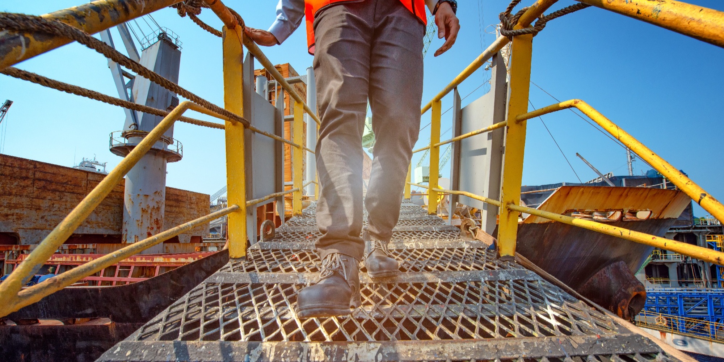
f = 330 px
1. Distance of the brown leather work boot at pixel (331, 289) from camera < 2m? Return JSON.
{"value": true}
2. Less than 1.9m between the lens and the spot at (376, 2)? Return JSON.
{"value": true}
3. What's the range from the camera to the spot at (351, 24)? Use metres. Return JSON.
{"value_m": 1.108}
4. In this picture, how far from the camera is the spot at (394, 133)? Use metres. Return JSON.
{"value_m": 1.178}
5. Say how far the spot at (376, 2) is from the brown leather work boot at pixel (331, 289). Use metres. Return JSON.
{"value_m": 0.958}
